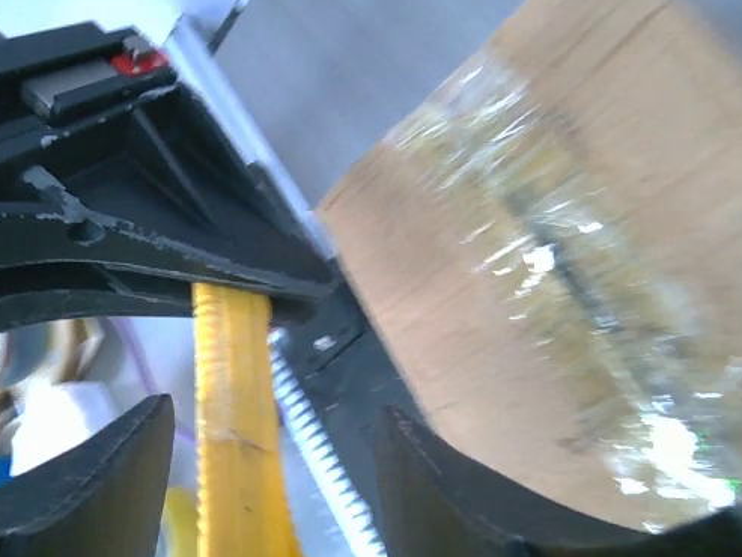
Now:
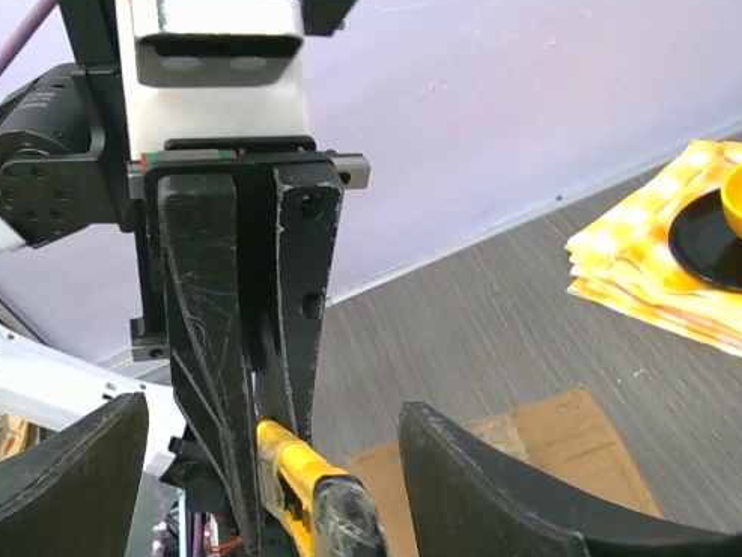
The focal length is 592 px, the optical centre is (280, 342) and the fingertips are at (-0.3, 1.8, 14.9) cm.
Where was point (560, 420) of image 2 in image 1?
[562, 17]
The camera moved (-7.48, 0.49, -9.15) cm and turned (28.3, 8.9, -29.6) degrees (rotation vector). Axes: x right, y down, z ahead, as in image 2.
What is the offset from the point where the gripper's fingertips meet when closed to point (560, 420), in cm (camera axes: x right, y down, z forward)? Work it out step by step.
Match in image 1: (562, 17)
Lens distortion: small
Corrected for the turn = (562, 17) rotated by (-28.3, -8.9, 29.6) degrees = (478, 466)
Parallax in x = 478 - 560 = -82 px
Pixels from centre = 478 - 280 = 198 px
Depth = (focal length * move right - pixels from centre * move ahead) / parallax = (592 * (-7.48) - 198 * (-9.15)) / (-82) = (-4428.16 - (-1811.7)) / (-82) = -2616.46 / (-82) = 31.9 cm
Right of the camera ~ 15.3 cm
Down from the camera ~ 4.3 cm
Offset = (right, down, depth) - fingertips = (15.3, 4.3, 31.9) - (-0.3, 1.8, 14.9) = (15.6, 2.5, 17.0) cm
Is that point where the fingertips would close? no
